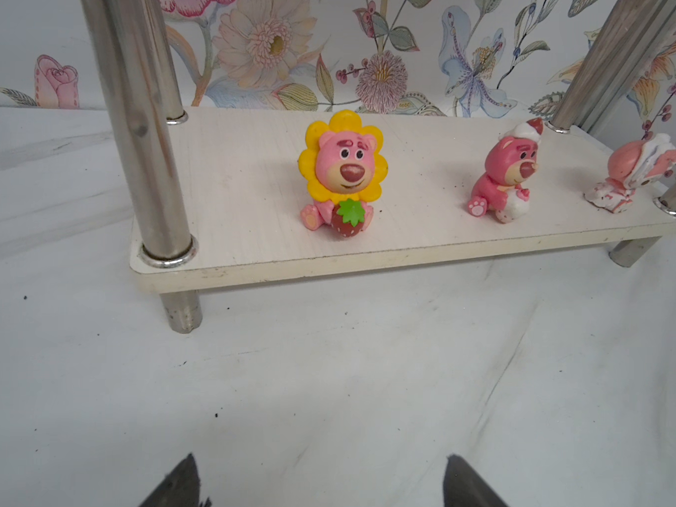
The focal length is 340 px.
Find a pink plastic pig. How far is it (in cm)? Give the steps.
Pixel: (640, 162)
Edges: (614, 152), (642, 185)
Size in the image = sqrt((642 - 614)^2 + (185 - 152)^2) = 43 px
Real size: about 3.4 cm
Depth = focal length * real size / size in the image = 340 * 3.4 / 43 = 26.9 cm
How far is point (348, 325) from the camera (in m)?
0.26
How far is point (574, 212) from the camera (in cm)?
29.6
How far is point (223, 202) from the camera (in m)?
0.23
